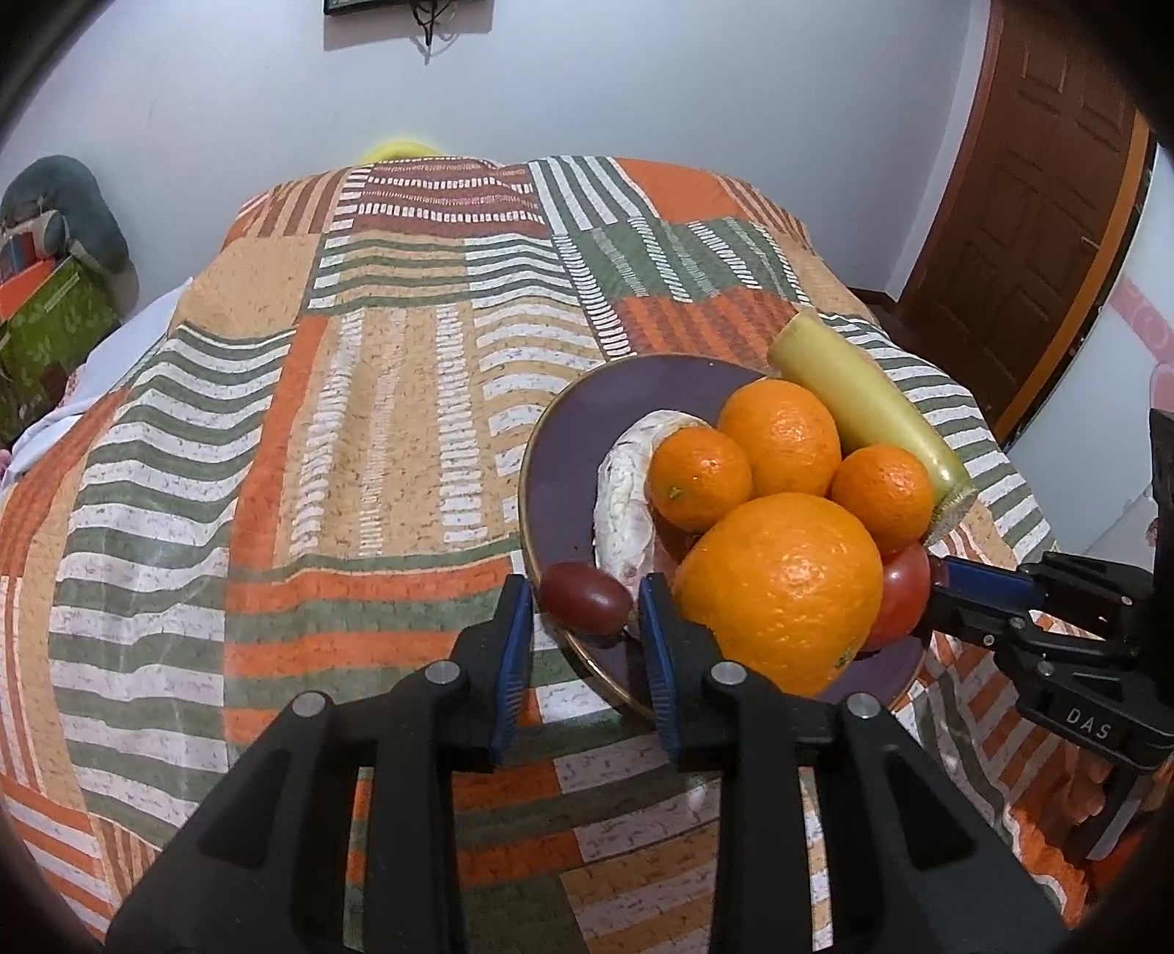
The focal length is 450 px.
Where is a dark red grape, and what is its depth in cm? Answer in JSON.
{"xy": [585, 607], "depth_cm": 12.4}
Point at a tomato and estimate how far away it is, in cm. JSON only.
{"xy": [898, 602], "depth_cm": 12.7}
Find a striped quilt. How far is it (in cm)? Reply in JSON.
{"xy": [293, 441], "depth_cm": 17.2}
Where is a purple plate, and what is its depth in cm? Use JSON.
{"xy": [580, 434], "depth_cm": 18.0}
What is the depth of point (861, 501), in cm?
12.1
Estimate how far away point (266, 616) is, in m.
0.125
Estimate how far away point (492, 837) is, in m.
0.099
